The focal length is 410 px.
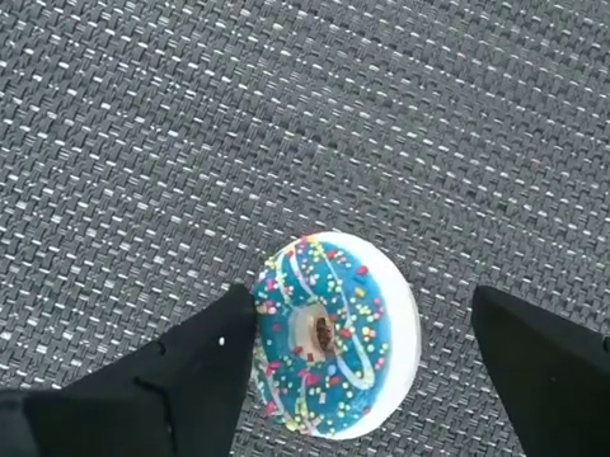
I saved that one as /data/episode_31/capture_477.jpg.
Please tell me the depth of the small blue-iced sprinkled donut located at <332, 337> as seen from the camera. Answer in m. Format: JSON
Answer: {"answer_m": 0.097}
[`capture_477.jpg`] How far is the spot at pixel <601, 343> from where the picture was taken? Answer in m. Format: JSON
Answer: {"answer_m": 0.069}
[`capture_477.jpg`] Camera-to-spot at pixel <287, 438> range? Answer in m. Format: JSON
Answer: {"answer_m": 0.113}
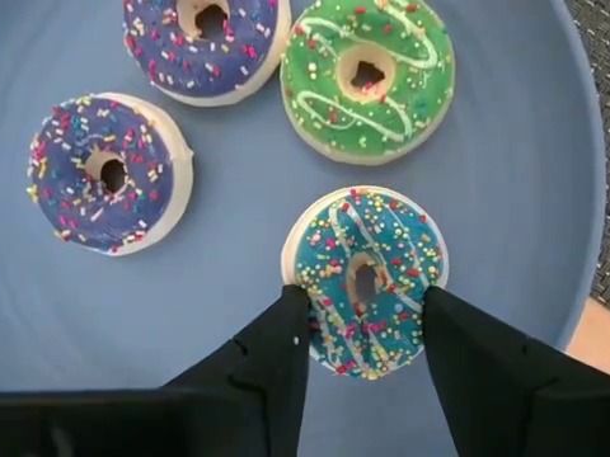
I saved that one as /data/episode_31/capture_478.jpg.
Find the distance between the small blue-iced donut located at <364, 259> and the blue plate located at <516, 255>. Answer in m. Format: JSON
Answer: {"answer_m": 0.045}
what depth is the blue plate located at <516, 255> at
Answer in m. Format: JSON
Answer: {"answer_m": 0.114}
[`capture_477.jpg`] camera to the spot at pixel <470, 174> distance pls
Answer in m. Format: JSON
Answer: {"answer_m": 0.115}
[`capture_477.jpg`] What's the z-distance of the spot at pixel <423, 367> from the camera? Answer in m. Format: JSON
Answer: {"answer_m": 0.114}
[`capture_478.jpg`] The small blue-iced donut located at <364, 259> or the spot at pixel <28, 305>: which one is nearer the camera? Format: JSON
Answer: {"answer": "small blue-iced donut located at <364, 259>"}
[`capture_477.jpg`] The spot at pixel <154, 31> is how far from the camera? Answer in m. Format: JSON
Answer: {"answer_m": 0.116}
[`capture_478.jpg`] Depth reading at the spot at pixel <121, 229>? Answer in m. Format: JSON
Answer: {"answer_m": 0.127}
